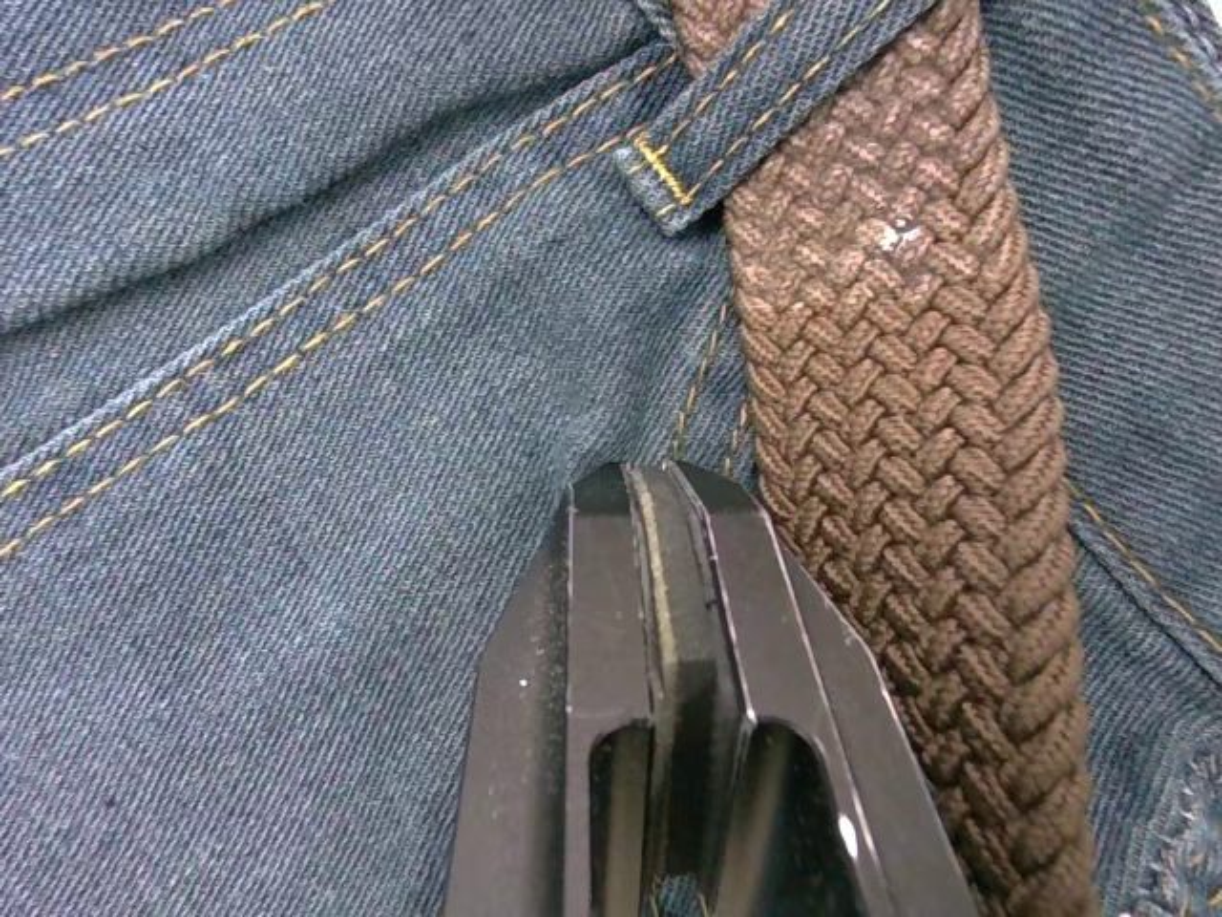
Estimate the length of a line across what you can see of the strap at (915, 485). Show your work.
Actual span ~ 8.4 cm
Edges: (861, 75), (968, 874)
Span in the image = sqrt((968 - 861)**2 + (874 - 75)**2) = 806 px
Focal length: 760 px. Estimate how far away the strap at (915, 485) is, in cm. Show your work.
Depth = focal length * actual span / span in the image = 760 * 8.4 / 806 = 7.9 cm
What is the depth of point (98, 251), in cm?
8.6
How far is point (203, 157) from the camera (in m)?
0.087
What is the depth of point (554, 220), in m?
0.095
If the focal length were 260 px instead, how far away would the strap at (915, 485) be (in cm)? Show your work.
Depth = focal length * actual span / span in the image = 260 * 8.4 / 806 = 2.7 cm
